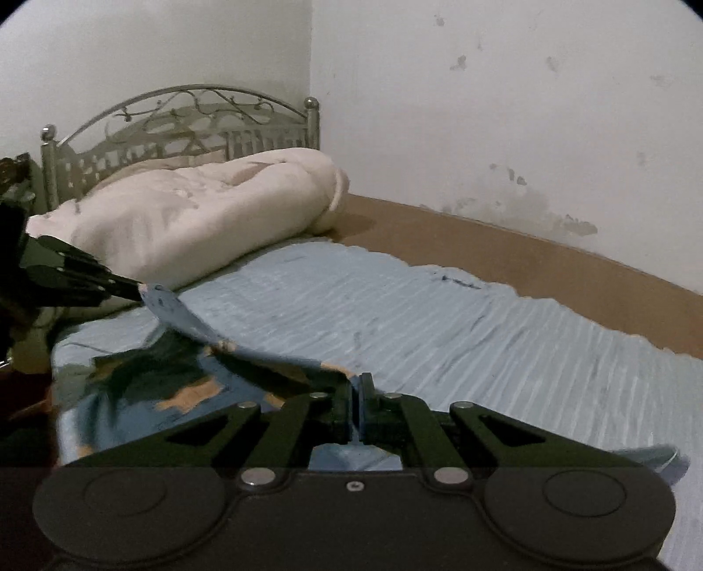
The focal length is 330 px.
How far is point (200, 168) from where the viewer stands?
109.9 centimetres

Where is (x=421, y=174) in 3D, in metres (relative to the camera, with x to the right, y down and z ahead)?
(0.307, -0.595, 1.429)

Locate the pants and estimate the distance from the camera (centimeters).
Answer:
(193, 395), 30.4 centimeters

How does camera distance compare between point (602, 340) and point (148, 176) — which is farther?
point (148, 176)

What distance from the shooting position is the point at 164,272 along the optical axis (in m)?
0.531

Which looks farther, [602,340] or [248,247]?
[248,247]

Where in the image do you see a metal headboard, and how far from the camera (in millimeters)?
[185,119], 1217 millimeters

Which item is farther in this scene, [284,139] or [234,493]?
[284,139]

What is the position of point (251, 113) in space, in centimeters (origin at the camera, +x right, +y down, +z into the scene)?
(-54.0, -97.9, 144.5)

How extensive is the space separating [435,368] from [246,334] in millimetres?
256

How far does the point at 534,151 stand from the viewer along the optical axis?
3.389ft

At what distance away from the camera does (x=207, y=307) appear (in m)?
0.513

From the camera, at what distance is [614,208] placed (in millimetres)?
882

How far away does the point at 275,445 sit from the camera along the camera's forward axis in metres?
0.068

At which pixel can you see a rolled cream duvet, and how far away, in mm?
(189, 215), 590 mm

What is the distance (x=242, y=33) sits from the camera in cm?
120.8

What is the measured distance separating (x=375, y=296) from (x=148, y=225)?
0.449m

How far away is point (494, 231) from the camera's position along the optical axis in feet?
3.741

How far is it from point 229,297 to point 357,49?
5.152 feet

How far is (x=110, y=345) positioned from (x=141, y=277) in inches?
5.95
